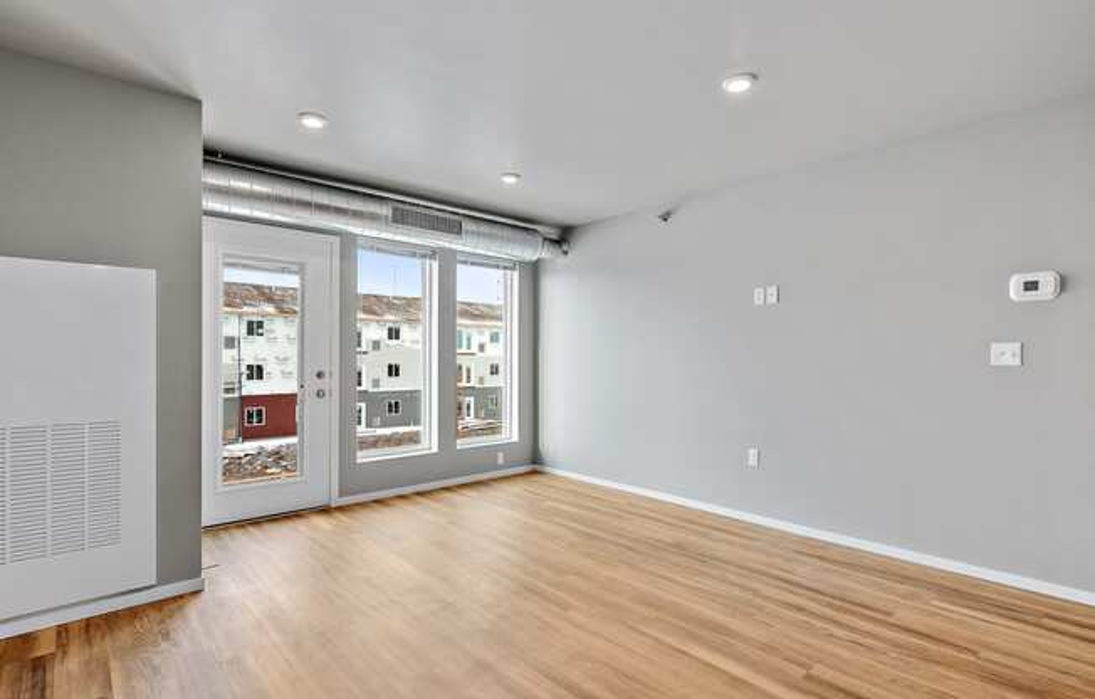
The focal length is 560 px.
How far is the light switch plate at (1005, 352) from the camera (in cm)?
315.2
